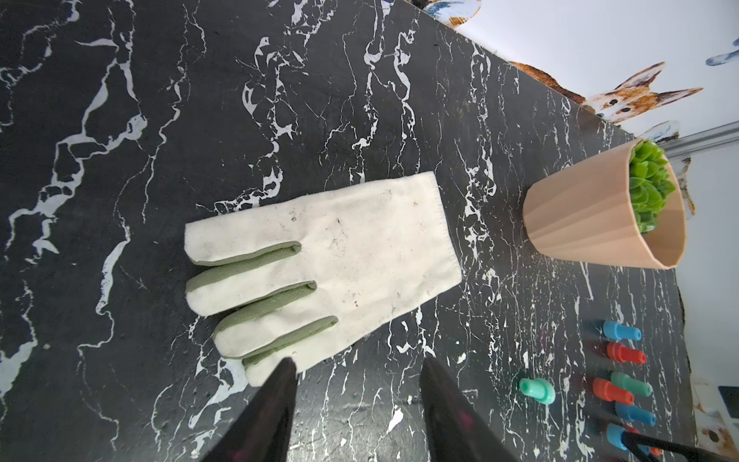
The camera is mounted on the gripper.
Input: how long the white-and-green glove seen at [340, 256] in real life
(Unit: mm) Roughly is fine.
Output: 256
